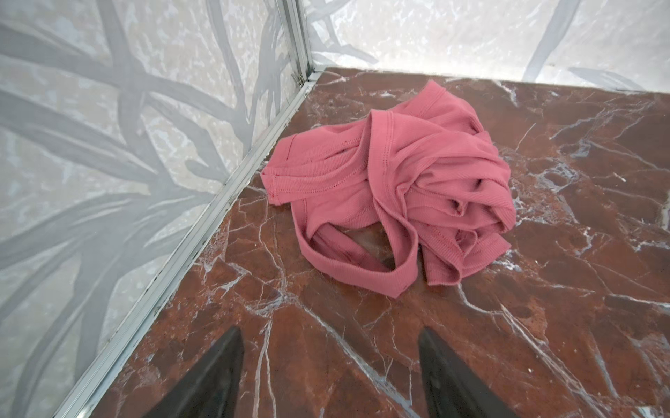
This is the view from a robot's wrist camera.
From the end effector fingertips to the red cloth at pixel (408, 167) it is 164 mm.
